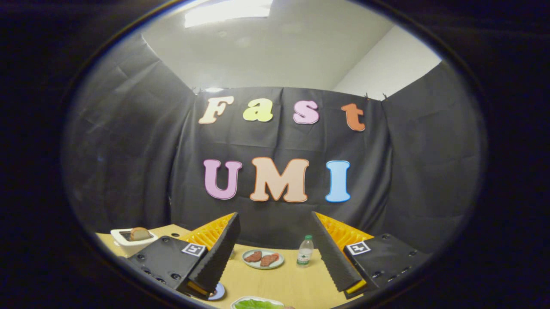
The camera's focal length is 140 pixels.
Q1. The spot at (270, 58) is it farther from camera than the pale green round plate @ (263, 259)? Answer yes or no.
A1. Yes.

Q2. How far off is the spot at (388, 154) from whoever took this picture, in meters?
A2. 0.809m.

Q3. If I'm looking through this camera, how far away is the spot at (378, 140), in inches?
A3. 32.5in.

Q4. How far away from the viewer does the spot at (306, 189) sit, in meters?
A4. 0.816m.

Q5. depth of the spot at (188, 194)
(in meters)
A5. 0.860m.

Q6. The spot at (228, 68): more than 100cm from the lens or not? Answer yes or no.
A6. Yes.

